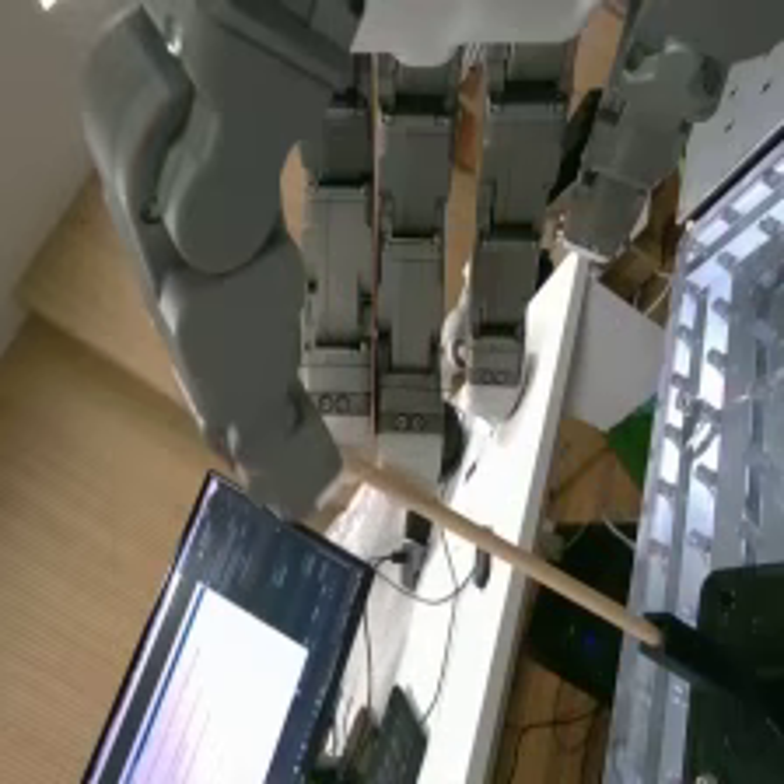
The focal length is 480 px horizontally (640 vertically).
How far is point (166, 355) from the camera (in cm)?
239.5
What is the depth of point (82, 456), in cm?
236.1
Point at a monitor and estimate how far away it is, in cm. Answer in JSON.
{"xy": [229, 649], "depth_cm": 79.1}
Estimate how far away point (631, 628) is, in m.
0.153
